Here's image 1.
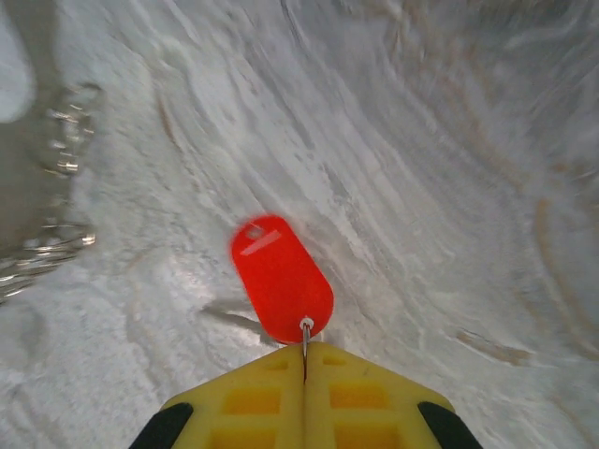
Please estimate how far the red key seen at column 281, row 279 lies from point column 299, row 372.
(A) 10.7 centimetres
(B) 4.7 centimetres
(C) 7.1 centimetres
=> B
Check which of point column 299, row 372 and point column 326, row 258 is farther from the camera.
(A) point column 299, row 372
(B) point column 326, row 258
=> B
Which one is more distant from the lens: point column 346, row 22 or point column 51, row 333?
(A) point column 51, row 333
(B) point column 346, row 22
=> A
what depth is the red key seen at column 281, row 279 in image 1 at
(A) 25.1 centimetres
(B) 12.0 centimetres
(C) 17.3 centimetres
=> B
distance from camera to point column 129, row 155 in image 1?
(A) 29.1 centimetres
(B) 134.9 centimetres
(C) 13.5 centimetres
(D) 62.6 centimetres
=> C
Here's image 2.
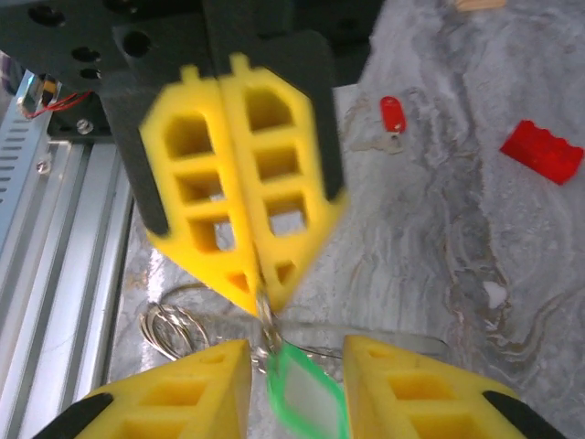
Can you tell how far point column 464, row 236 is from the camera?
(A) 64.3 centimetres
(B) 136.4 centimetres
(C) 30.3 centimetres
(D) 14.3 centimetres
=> C
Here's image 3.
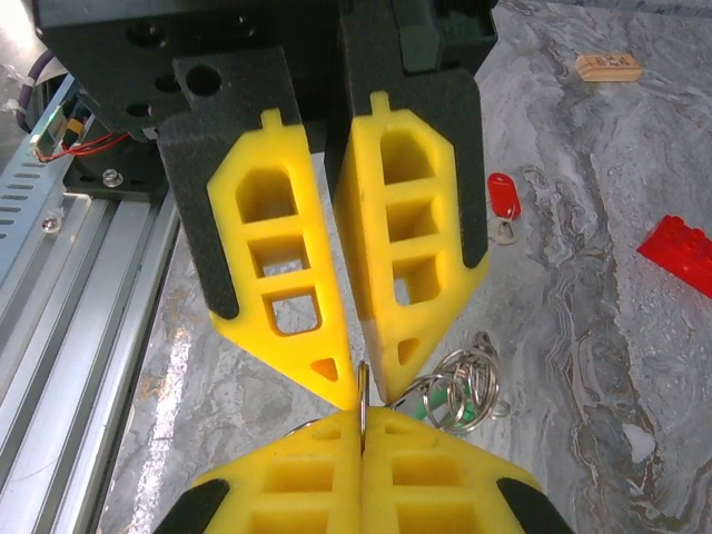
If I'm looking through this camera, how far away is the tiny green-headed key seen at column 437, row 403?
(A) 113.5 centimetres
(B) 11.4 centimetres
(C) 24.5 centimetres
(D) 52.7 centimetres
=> C
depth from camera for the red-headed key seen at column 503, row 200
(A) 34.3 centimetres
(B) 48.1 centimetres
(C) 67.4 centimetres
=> A
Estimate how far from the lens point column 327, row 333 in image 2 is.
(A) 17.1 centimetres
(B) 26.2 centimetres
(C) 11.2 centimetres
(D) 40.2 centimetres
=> B
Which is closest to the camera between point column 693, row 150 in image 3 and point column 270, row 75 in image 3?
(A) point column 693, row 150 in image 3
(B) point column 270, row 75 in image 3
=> B
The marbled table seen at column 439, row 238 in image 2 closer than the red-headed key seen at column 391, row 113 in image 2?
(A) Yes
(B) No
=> A
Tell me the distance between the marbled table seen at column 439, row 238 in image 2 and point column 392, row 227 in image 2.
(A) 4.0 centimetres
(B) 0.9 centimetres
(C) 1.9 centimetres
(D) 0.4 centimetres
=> A
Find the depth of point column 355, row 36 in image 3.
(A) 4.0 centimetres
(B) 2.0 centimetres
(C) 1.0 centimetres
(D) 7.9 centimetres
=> D
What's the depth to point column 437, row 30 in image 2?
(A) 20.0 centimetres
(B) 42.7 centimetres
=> B
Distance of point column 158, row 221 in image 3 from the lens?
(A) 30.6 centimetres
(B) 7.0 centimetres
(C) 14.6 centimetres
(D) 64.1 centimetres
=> A
